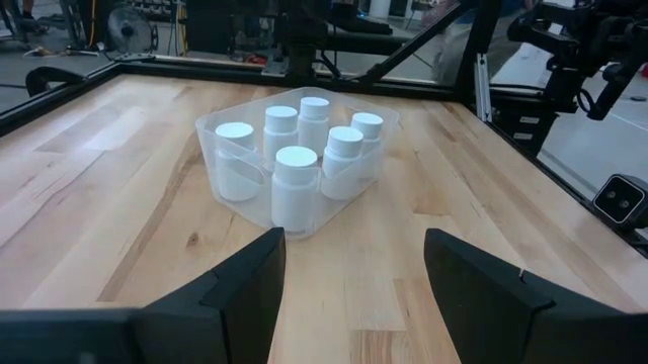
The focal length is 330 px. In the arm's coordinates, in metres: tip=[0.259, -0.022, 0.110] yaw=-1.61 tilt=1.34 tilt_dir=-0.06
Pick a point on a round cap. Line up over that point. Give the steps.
Round cap: at (368, 121)
Where the gripper would land: below the image
Gap right in the image ≈ 0.039 m
Gap up in the image ≈ 0.250 m
Image right, in the arm's axes = (cos(yaw), sin(yaw)) = (cos(-1.61), sin(-1.61)) = (-0.039, -0.999)
Image up, in the arm's axes = (-sin(yaw), cos(yaw)) = (0.999, -0.039)
Move = gap right · image right + gap up · image up = 0.039 · (-0.039, -0.999) + 0.250 · (0.999, -0.039) = (0.248, -0.049) m
Target = tip + move = (0.259, -0.022) + (0.248, -0.049) = (0.507, -0.071) m
Length of the move = √(0.248² + (-0.049)²) = 0.253 m
Lined up before moving (within 0.02 m)? 0.253 ≥ 0.02, so no
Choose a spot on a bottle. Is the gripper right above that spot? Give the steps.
Bottle: at (342, 151)
Where the gripper would land: below the image
Gap right in the image ≈ 0.013 m
Gap up in the image ≈ 0.219 m
Image right, in the arm's axes = (cos(yaw), sin(yaw)) = (cos(-1.61), sin(-1.61)) = (-0.039, -0.999)
Image up, in the arm's axes = (-sin(yaw), cos(yaw)) = (0.999, -0.039)
Move = gap right · image right + gap up · image up = 0.013 · (-0.039, -0.999) + 0.219 · (0.999, -0.039) = (0.218, -0.022) m
Target = tip + move = (0.259, -0.022) + (0.218, -0.022) = (0.477, -0.044) m
Length of the move = √(0.218² + (-0.022)²) = 0.219 m
Lined up (within 0.02 m)? 0.219 ≥ 0.02, so no
